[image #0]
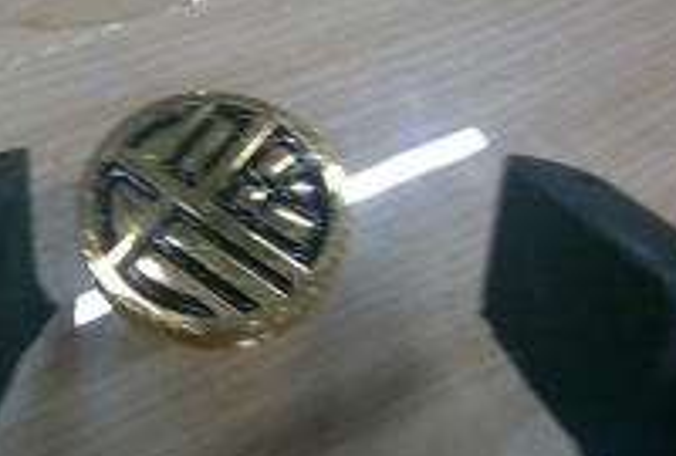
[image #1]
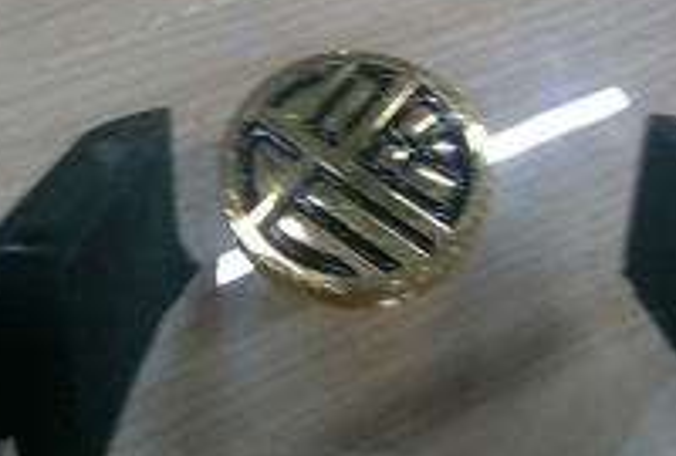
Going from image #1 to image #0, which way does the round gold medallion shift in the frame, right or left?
left
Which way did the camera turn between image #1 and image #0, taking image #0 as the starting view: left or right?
left
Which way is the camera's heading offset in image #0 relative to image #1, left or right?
right
